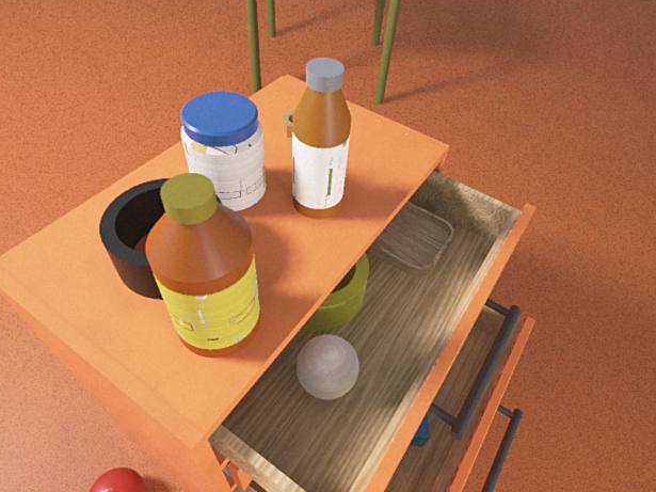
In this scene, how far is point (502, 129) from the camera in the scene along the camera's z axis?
4.425ft

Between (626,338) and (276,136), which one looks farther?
(626,338)

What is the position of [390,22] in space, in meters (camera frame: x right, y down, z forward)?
(0.170, -0.602, 1.199)

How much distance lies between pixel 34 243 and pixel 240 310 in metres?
0.230

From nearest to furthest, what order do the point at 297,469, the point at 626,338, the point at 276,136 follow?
the point at 297,469 → the point at 276,136 → the point at 626,338

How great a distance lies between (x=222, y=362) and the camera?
13.67 inches

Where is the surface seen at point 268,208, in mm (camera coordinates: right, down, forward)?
(-61, -38, 455)

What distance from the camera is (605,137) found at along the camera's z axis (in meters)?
1.358

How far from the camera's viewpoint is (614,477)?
0.734 meters

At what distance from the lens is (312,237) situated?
0.434 meters

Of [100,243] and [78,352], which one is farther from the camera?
[100,243]

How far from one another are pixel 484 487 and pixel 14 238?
3.337 feet

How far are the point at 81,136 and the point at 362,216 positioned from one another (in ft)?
3.465

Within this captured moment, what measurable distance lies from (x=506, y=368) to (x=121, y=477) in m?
0.549

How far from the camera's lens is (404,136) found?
548mm

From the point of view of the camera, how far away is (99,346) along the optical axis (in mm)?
349

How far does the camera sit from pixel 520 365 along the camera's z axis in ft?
2.797

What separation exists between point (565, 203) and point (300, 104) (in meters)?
1.013

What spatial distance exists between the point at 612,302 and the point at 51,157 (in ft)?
4.524

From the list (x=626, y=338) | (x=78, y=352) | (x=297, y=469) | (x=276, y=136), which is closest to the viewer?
(x=78, y=352)

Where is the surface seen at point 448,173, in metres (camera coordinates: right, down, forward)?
(0.326, -0.196, 1.202)

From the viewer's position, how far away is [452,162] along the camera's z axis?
1.232m
